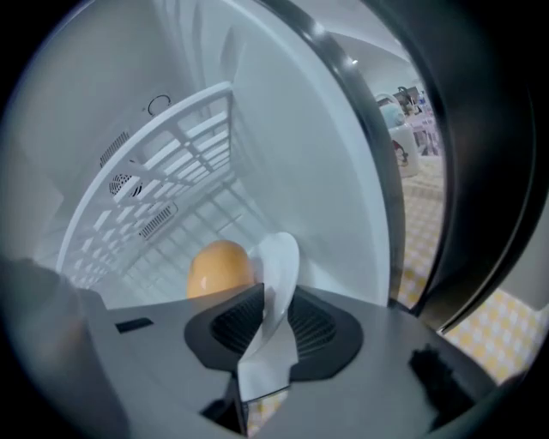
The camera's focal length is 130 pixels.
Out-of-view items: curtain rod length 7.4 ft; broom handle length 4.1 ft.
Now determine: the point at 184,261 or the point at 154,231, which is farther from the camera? The point at 184,261, I'd say.
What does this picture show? A fisheye view from a gripper reaching into a white compartment with a slatted rack and a rounded orange object, with a yellow-and-white checkered surface visible outside.
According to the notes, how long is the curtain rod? The curtain rod is 7.4 ft long.
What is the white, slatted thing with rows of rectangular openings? A rack or basket
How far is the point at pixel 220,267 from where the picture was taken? 111 mm, roughly.
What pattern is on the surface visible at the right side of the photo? Yellow and white checks
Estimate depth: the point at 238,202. Depth: 221 mm.
